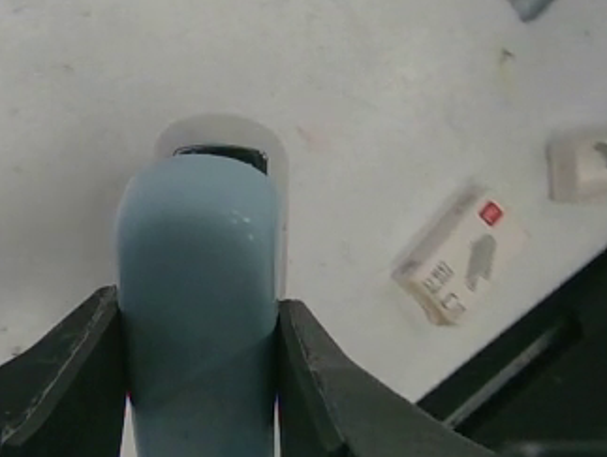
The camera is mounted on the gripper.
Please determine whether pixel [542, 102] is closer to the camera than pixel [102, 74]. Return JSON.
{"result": false}
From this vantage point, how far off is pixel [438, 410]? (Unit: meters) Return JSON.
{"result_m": 0.338}
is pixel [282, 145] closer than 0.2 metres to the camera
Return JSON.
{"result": false}
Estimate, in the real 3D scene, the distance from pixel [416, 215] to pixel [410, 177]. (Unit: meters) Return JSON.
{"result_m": 0.016}
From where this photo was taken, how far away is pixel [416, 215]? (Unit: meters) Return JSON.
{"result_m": 0.318}
